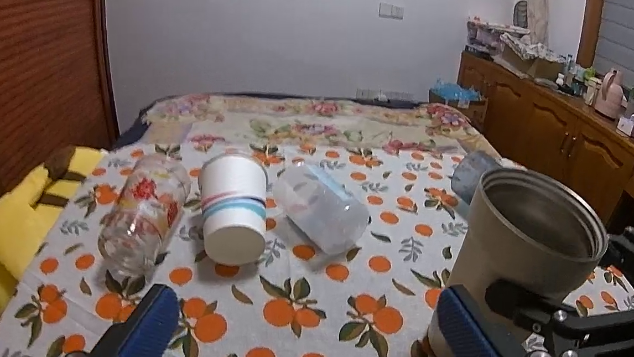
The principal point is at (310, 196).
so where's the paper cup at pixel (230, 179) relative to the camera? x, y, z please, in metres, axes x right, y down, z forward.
(-0.069, -0.012, 0.295)
